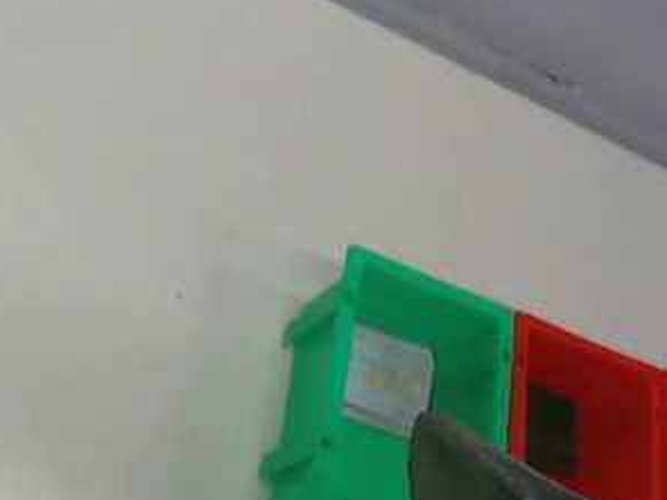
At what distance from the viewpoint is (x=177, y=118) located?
60.5 cm

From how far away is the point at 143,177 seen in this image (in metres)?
0.572

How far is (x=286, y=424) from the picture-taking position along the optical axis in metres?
0.537

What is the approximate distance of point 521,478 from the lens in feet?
0.363

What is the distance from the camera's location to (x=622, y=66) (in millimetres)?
798

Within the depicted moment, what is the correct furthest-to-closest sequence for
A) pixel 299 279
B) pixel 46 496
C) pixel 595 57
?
pixel 595 57 > pixel 299 279 > pixel 46 496

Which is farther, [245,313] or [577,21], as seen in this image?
[577,21]

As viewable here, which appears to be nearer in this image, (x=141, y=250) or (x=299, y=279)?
(x=141, y=250)

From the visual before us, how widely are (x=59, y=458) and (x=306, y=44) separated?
1.221ft

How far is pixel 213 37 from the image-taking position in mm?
650

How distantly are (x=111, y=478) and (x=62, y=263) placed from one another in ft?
0.436

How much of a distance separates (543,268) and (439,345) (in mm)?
151

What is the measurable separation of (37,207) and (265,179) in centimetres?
16.3

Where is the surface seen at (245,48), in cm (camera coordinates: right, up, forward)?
(-6.6, 14.7, 66.0)

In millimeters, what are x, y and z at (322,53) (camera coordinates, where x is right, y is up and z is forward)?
(-11, 149, 694)

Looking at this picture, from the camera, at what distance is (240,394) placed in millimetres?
540

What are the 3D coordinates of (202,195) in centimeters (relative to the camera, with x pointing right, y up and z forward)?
(-8.8, 3.6, 58.8)

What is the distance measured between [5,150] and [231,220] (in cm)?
15.2

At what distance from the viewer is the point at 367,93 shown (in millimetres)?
699

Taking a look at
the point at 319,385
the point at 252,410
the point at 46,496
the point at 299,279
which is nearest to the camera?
the point at 46,496

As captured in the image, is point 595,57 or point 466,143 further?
point 595,57

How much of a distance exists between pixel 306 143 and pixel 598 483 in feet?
1.024

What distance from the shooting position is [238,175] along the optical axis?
24.00 inches
